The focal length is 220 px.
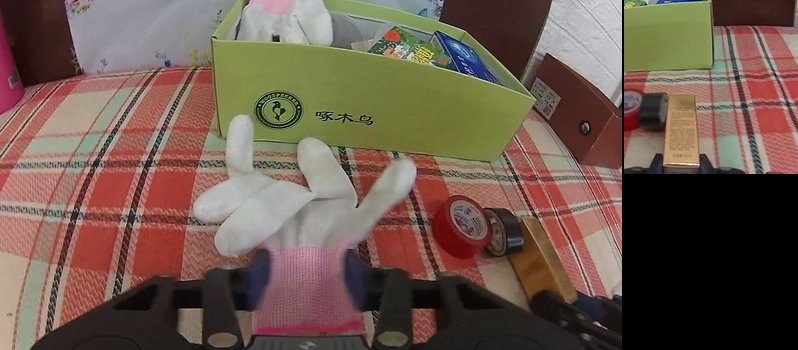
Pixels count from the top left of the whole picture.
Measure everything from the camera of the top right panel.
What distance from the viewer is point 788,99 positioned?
242 millimetres

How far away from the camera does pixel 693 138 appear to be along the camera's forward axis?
12.9cm

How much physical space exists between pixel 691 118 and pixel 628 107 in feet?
0.29

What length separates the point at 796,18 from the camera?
44.6 centimetres

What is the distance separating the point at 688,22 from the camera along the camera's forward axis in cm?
24.5

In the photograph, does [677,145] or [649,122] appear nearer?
[677,145]

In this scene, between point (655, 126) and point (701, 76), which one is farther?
point (701, 76)

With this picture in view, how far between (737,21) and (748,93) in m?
0.23

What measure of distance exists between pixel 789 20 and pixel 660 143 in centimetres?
37.4

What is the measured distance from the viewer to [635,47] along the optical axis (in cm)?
26.3

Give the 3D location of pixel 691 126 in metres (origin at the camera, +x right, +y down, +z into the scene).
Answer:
(-0.012, 0.025, 0.137)

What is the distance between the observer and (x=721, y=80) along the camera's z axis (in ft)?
0.89

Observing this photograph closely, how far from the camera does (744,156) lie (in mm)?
180

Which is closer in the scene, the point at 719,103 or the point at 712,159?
the point at 712,159

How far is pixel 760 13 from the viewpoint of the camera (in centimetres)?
42.2

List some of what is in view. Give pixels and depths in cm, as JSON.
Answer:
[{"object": "green bin", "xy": [625, 43], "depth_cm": 25.9}, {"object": "gold box", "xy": [681, 127], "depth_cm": 13.7}, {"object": "black tape", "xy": [653, 112], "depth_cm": 18.5}, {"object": "red tape", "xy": [624, 113], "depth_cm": 19.5}, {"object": "green packet", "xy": [628, 1], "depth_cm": 28.2}]

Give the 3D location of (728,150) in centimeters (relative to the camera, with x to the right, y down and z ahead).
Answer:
(1.6, 5.4, 18.5)

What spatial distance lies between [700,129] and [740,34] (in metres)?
0.22
